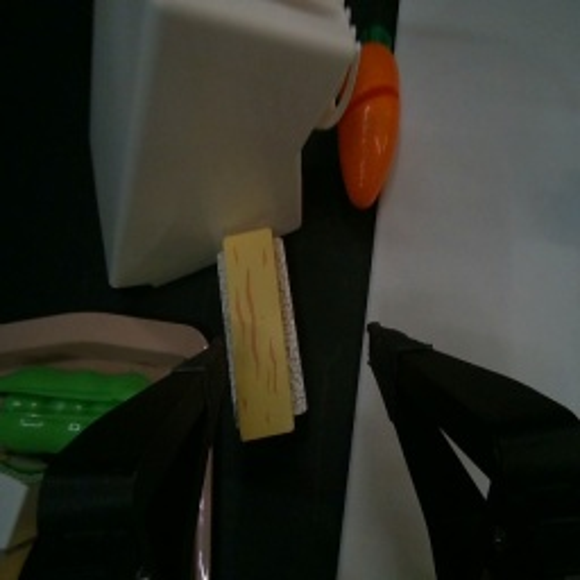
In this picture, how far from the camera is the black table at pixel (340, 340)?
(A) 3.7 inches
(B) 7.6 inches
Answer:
B
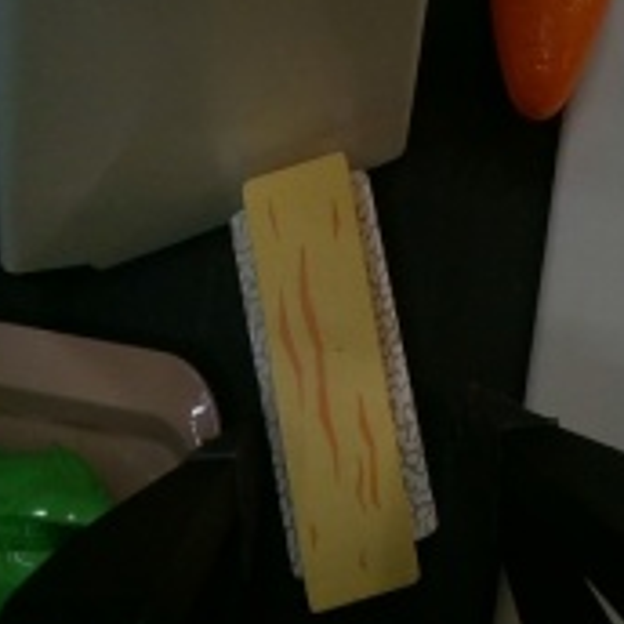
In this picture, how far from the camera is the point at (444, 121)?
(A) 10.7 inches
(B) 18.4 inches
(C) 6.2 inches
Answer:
C
